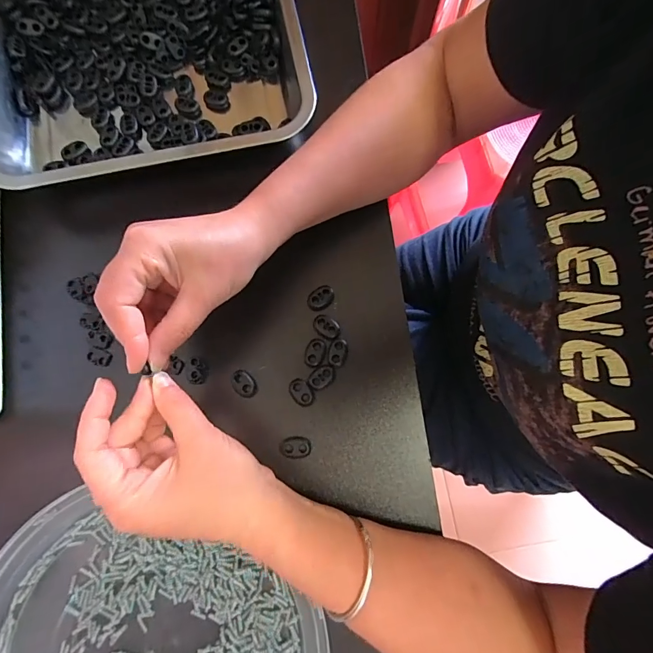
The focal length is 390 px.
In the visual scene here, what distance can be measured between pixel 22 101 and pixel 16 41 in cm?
5.7

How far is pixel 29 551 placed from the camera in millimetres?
278

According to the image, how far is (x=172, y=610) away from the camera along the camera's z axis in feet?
0.894

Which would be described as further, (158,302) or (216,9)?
(216,9)

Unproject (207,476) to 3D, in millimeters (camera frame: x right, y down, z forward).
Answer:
(-65, 82, 216)

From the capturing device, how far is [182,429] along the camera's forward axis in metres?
0.223

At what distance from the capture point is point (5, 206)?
34.3cm

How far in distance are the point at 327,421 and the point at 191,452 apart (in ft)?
0.661

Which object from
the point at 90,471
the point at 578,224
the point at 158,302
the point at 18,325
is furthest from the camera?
the point at 18,325

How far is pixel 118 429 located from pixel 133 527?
0.053 metres

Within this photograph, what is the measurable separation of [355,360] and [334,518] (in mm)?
209

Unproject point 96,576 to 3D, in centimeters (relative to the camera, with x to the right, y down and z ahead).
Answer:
(-16.2, 17.6, 27.7)

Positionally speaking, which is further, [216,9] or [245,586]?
[216,9]

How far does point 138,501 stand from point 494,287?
26.0 cm

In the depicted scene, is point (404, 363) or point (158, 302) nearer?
point (158, 302)

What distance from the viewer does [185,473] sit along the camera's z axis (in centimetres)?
21.4

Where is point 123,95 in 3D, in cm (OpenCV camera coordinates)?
(-18.3, -20.9, 35.5)

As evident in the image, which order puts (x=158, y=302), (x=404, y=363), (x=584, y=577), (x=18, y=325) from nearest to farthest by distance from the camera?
1. (x=158, y=302)
2. (x=18, y=325)
3. (x=404, y=363)
4. (x=584, y=577)

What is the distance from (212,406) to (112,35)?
36.2cm

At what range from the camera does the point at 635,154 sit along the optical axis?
0.280 metres

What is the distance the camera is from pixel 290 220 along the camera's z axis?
0.269m

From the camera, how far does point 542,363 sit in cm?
23.2

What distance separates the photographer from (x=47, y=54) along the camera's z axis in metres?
0.363
